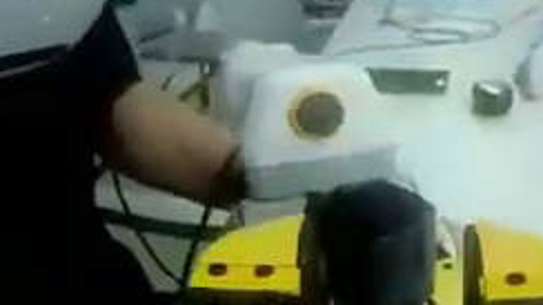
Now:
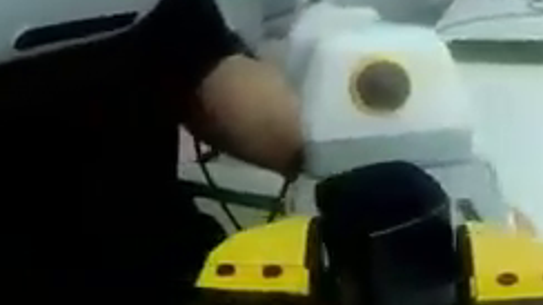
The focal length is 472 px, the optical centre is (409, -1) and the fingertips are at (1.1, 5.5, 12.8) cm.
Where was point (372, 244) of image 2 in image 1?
[368, 237]
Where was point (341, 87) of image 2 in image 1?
[282, 117]
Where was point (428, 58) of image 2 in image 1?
[359, 90]
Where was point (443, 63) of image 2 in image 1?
[371, 94]
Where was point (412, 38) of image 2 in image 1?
[345, 72]
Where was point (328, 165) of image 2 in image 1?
[269, 189]
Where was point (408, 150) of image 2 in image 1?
[341, 170]
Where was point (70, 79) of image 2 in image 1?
out of view
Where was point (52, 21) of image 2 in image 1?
out of view
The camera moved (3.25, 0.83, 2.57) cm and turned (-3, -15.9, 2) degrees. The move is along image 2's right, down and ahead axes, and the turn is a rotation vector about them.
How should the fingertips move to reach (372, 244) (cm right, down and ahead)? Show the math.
Match in image 1: (368, 237)
Lens distortion: large, but it has little effect on this depth
Without the rotation = (368, 237) rotated by (3, 15.9, -2) degrees = (508, 209)
Disparity in x = 508 - 372 = 136 px
Pixels from centre = 508 - 409 = 99 px
Depth = (focal length · move right - pixels from centre · move ahead) / disparity = (472 · 3.25 - 99 · 2.57) / 136 = (1534 - 254.43) / 136 = 1279.57 / 136 = 9.4 cm
Right of the camera ≈ -0.8 cm
Down from the camera ≈ 5.4 cm
Offset = (right, down, depth) - fingertips = (-0.8, 5.4, 9.4) - (1.1, 5.5, 12.8) = (-1.9, -0.1, -3.4) cm
Would closing now pinch that exact spot? maybe
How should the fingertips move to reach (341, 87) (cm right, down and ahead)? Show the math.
Match in image 1: (282, 117)
Lens distortion: small
Without the rotation = (282, 117) rotated by (3, 15.9, -2) degrees = (420, 89)
Disparity in x = 420 - 341 = 79 px
Pixels from centre = 420 - 409 = 11 px
Depth = (focal length · move right - pixels from centre · move ahead) / disparity = (472 · 3.25 - 11 · 2.57) / 79 = (1534 - 28.27) / 79 = 1505.73 / 79 = 19.1 cm
Right of the camera = (x - centre x) · depth / focal length = (341 - 409) · 19.1 / 472 = -2.8 cm
Down from the camera = (y - centre y) · depth / focal length = (87 - (-1)) · 19.1 / 472 = 3.6 cm
Offset = (right, down, depth) - fingertips = (-2.8, 3.6, 19.1) - (1.1, 5.5, 12.8) = (-3.9, -1.9, 6.3) cm
Would closing now pinch that exact spot? no
